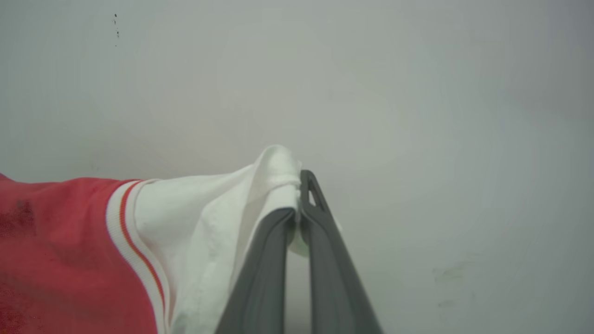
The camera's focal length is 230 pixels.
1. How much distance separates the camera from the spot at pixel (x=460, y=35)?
About 0.284 meters from the camera.
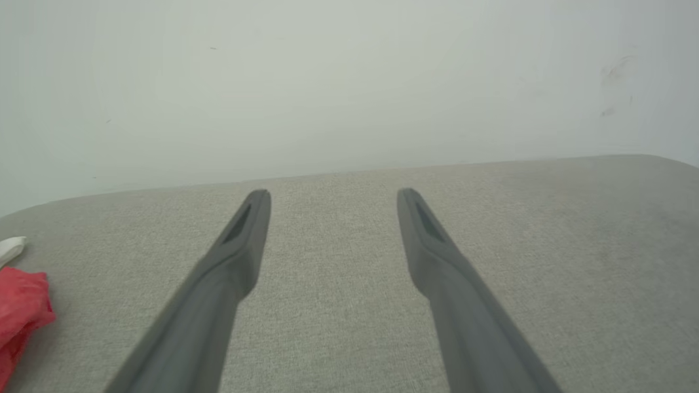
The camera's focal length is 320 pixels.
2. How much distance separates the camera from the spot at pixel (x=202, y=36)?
About 0.514 meters from the camera.
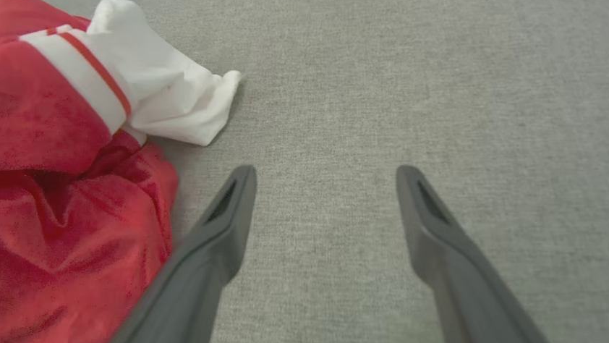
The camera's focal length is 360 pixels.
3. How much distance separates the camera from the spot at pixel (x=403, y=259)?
About 0.159 meters from the camera.
